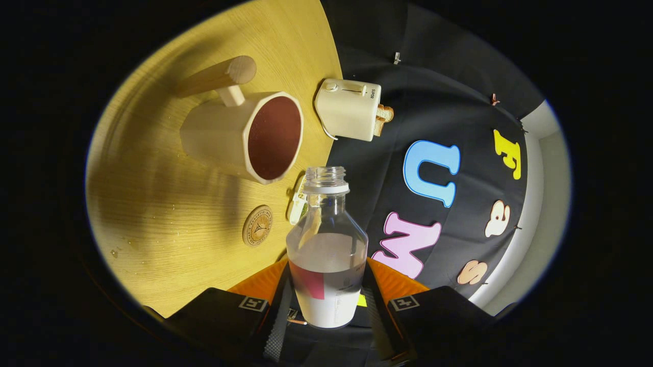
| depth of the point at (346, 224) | 4.3 in |
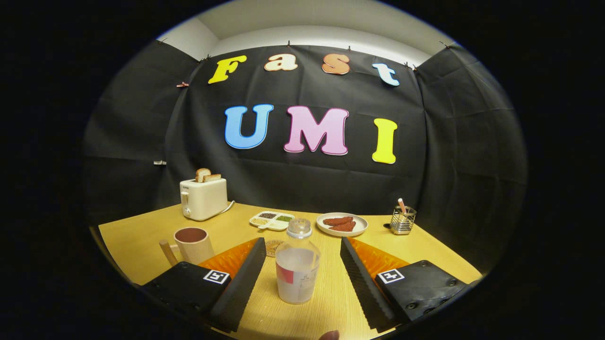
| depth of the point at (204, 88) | 33.1 in |
